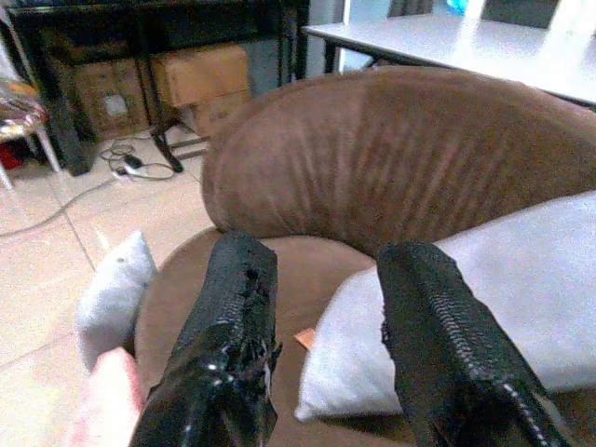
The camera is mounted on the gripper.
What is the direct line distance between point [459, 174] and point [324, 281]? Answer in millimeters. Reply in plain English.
Measured in 3D, the distance from point [459, 174] to point [324, 281] is 310 mm.
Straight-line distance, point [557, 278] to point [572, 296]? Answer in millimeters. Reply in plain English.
A straight line from point [557, 278] to point [572, 296] would be 21 mm long.
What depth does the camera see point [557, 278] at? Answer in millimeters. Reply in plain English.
Point [557, 278] is at a depth of 346 mm.
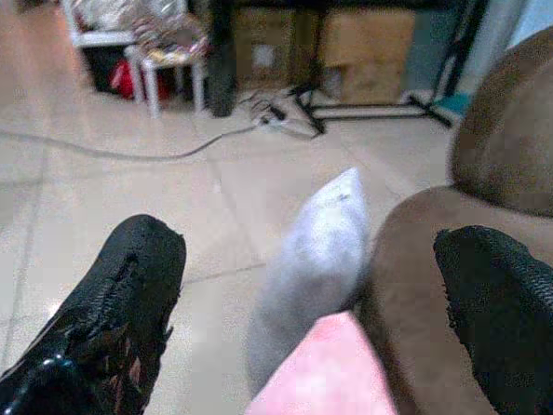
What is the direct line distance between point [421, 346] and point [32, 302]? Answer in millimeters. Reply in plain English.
Measured in 3D, the distance from point [421, 346] to point [32, 302] is 841 mm.
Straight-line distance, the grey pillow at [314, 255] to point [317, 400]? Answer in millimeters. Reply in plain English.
A straight line from the grey pillow at [314, 255] to point [317, 400] would be 164 mm long.
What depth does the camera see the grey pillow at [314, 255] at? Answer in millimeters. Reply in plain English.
The grey pillow at [314, 255] is at a depth of 481 mm.
